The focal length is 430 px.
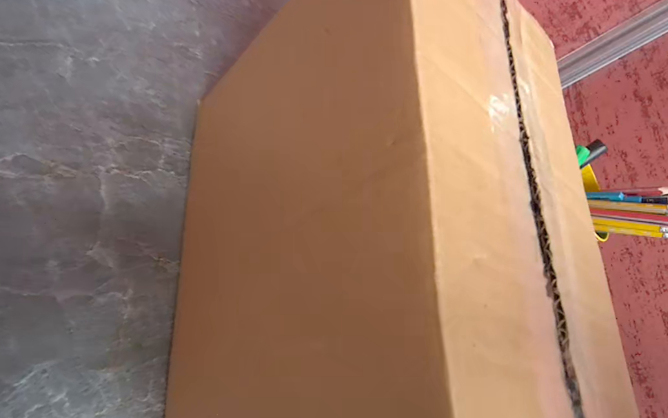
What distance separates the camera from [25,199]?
0.19 meters

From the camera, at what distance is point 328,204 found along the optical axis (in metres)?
0.15

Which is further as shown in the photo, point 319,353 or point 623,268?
point 623,268

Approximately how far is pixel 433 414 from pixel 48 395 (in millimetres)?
165

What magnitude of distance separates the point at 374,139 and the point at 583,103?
760 millimetres

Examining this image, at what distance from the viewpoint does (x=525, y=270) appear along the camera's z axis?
0.457 ft

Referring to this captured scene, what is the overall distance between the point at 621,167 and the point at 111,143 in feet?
2.40

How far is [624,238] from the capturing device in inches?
26.67

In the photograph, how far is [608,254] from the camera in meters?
0.69

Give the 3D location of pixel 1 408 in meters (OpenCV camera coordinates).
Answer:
(-0.131, 0.074, 0.159)

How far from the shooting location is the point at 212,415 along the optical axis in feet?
0.55

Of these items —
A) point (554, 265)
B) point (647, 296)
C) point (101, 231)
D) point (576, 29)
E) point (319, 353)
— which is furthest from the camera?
point (576, 29)

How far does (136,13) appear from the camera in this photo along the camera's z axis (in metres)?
0.27

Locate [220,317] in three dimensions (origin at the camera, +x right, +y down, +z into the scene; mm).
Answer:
(-49, 44, 182)

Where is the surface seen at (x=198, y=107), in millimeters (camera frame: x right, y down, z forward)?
(-85, -57, 278)

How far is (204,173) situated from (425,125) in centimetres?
15.1

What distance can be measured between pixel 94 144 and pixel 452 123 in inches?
7.13

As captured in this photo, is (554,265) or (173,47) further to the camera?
(173,47)

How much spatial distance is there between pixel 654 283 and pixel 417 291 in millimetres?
691

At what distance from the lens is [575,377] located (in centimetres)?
14.0

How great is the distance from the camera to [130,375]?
7.70 inches

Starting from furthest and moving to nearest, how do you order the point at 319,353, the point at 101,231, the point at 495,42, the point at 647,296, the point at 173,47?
the point at 647,296 → the point at 173,47 → the point at 101,231 → the point at 495,42 → the point at 319,353

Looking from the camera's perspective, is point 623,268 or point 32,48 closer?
point 32,48
